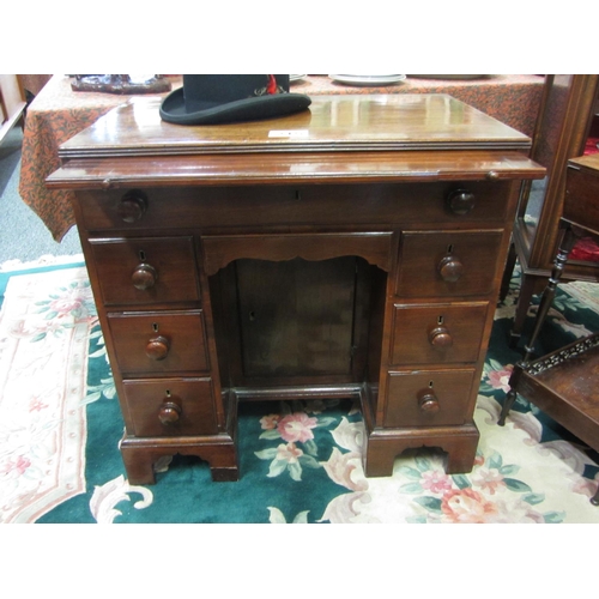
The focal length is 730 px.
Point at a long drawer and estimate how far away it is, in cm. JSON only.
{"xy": [297, 206], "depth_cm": 126.1}
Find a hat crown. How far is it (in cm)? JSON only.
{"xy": [225, 88], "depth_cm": 137.0}
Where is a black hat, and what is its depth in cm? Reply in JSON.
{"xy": [230, 100], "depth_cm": 139.0}
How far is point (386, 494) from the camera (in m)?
1.51
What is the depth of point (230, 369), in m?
1.66
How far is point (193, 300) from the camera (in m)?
1.34
